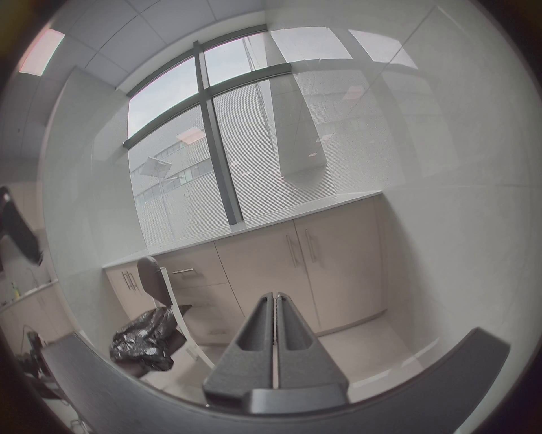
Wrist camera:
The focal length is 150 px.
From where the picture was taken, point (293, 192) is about 110.8 cm away.
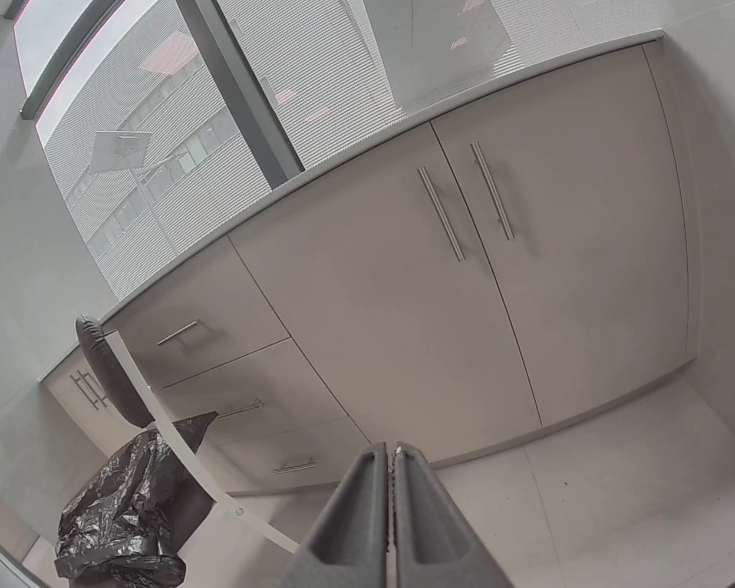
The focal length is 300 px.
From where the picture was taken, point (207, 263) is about 52.2 cm away.
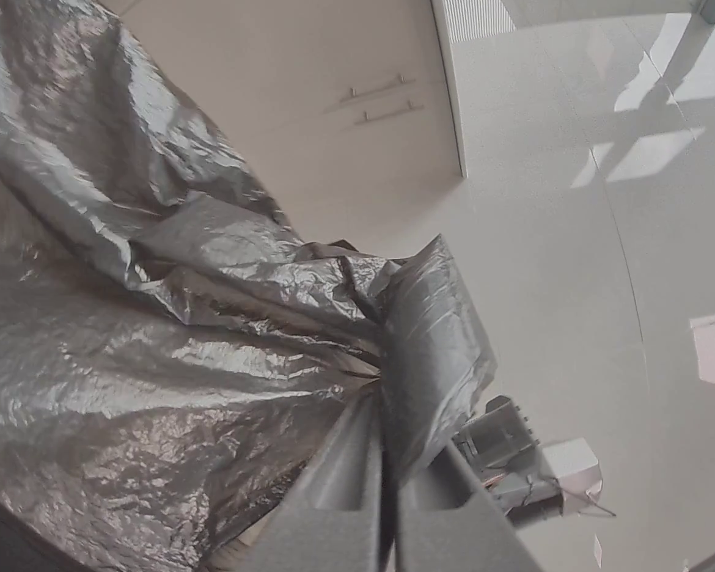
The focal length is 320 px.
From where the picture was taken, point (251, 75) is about 46.0 cm away.
